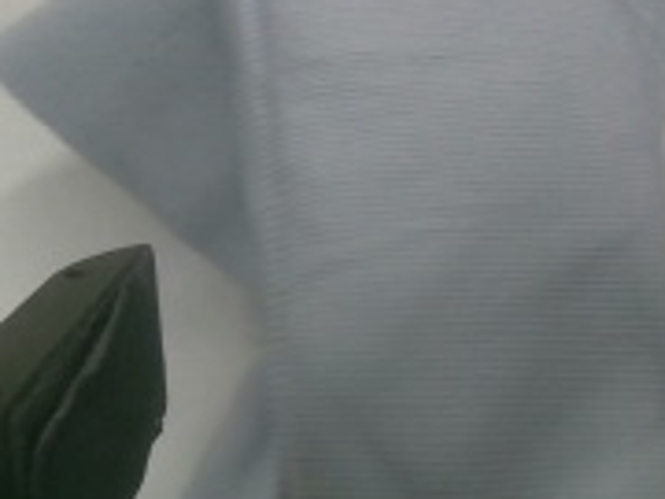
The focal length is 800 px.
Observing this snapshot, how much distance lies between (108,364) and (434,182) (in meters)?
0.052

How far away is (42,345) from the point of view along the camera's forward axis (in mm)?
76

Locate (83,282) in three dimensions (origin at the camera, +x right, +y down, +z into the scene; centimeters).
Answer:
(-2.7, 0.4, 9.0)

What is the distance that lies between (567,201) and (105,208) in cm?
12.2

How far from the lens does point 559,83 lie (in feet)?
0.387

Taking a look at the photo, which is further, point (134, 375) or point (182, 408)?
point (182, 408)

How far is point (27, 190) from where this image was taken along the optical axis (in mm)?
197

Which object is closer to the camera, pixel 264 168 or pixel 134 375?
pixel 134 375

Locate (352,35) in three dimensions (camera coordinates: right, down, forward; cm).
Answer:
(0.3, -3.1, 11.5)

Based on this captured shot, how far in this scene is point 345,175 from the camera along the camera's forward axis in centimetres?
11.3

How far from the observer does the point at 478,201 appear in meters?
0.114

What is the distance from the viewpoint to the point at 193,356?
0.194m

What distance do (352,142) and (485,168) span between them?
19 mm

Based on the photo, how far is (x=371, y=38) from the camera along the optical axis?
4.52 inches

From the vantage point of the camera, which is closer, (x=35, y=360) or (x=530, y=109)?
(x=35, y=360)

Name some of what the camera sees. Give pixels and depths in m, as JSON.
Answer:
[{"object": "cloth", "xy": [456, 260], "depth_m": 0.112}]

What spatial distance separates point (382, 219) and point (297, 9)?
0.107 ft

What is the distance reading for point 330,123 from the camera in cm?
11.4
